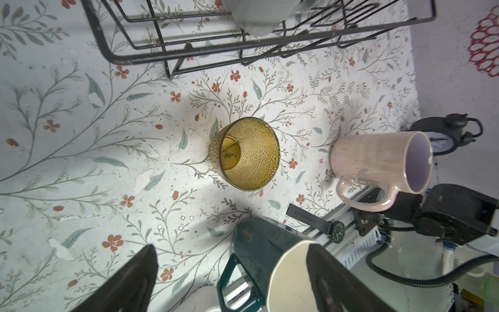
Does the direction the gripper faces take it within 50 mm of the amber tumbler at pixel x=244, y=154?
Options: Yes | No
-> Yes
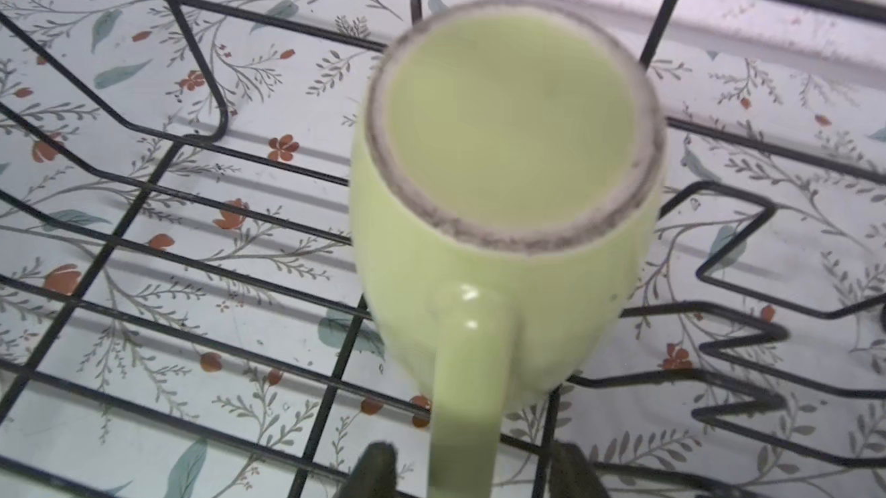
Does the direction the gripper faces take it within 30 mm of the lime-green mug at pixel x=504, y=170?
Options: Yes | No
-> No
